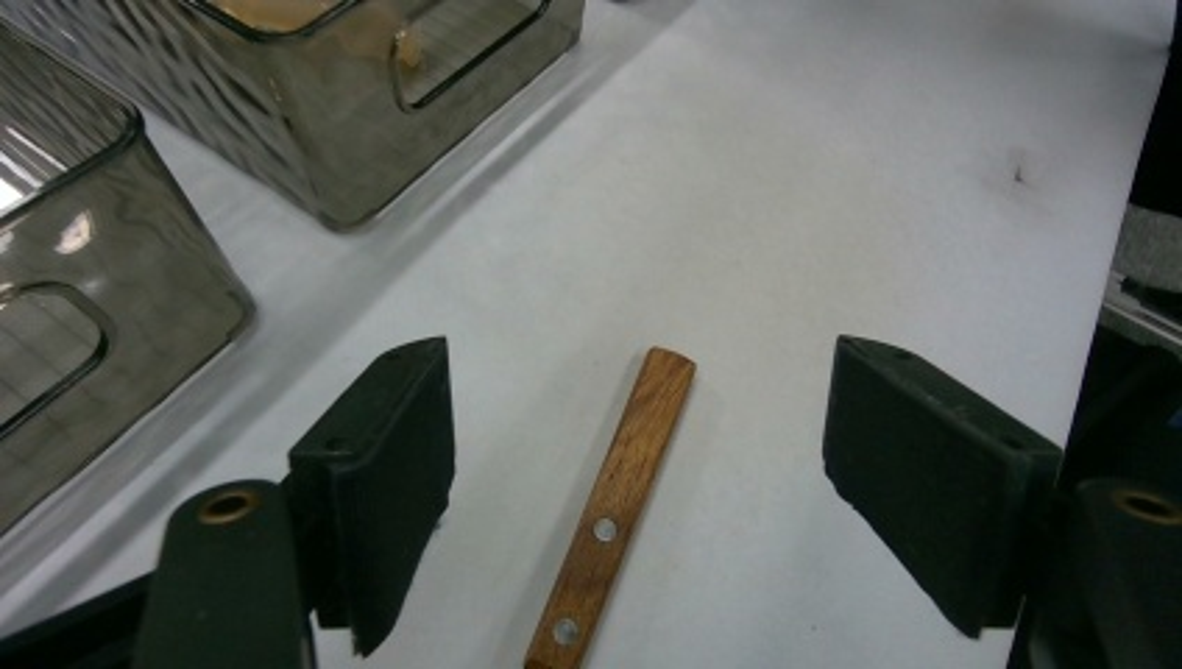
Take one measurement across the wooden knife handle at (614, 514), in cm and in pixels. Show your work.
Actual size ≈ 1.4 cm
Opposite edges: (587, 504), (637, 524)
Size in pixels = √((637 - 587)² + (524 - 504)²) = 54 px
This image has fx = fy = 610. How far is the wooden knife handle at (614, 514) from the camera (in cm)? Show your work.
Depth = focal length · actual size / size in pixels = 610 · 1.4 / 54 = 15.8 cm
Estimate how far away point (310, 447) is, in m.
0.069
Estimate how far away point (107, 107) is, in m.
0.133
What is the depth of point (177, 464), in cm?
16.7
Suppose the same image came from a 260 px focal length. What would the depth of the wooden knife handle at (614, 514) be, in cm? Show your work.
Depth = focal length · actual size / size in pixels = 260 · 1.4 / 54 = 6.7 cm
